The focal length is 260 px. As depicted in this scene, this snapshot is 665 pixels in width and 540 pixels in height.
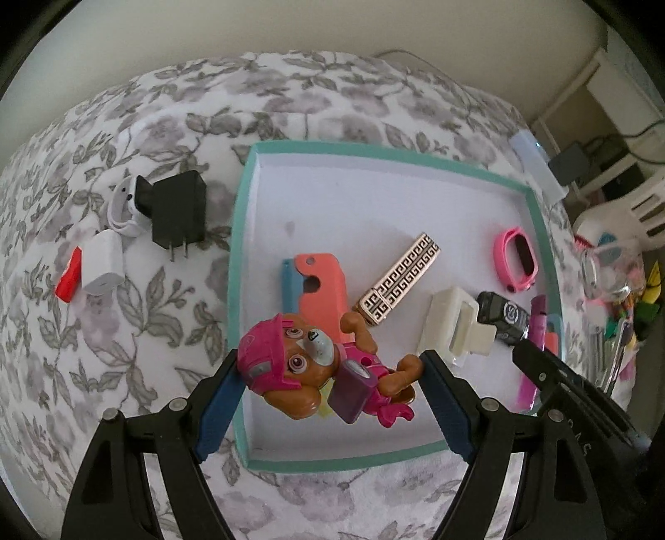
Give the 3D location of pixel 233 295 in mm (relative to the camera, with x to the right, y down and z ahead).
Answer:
(-59, 7, 148)

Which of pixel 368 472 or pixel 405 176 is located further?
pixel 405 176

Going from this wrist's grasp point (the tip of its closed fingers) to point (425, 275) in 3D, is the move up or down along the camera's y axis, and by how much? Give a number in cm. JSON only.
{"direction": "up", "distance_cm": 4.3}

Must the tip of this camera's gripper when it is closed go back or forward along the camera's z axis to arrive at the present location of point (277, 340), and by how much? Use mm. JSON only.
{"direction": "back", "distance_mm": 39}

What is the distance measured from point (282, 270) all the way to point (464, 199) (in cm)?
18.9

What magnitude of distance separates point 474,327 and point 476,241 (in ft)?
0.301

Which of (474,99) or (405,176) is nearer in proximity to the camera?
(405,176)

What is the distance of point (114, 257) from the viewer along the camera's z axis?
0.497ft

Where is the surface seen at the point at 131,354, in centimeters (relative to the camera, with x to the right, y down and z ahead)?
(-16.2, 5.7, 15.5)

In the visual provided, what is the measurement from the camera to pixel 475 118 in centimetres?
26.8

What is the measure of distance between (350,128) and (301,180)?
0.277 feet

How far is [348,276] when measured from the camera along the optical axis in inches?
7.40

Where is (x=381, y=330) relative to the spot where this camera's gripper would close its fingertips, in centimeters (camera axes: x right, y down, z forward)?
(3.6, -0.2, 5.1)

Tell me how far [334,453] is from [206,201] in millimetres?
225

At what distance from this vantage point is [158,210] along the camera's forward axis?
15.6 cm

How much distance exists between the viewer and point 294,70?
242 millimetres

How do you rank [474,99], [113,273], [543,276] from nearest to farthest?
[113,273] → [543,276] → [474,99]

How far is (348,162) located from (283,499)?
0.283 meters

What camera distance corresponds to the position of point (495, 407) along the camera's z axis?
2.64 inches

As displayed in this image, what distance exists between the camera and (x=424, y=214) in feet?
0.685

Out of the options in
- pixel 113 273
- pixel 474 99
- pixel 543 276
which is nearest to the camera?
pixel 113 273

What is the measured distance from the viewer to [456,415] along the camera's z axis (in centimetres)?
7.2

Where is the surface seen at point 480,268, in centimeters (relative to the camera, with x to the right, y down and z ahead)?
(13.6, -1.5, 20.6)

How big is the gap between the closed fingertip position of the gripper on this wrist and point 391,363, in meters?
0.068

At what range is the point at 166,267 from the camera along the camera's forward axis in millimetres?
175

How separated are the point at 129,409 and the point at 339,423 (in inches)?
6.85
